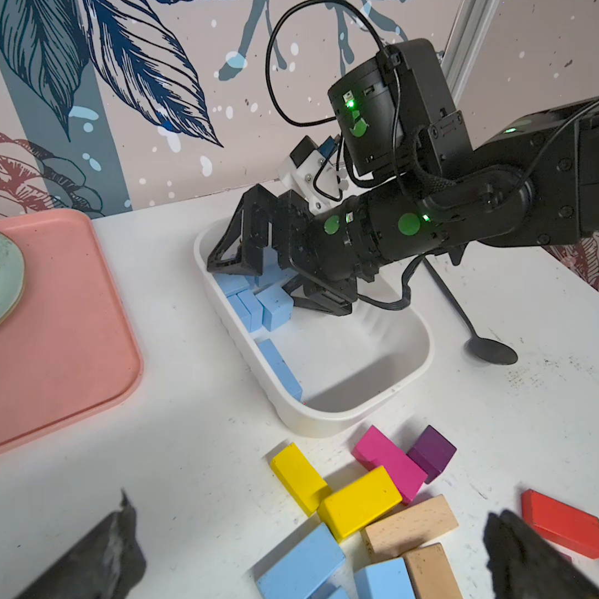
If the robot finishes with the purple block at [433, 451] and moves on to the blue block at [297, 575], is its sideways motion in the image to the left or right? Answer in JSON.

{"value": "left"}

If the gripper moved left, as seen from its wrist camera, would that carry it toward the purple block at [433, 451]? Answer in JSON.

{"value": "no"}

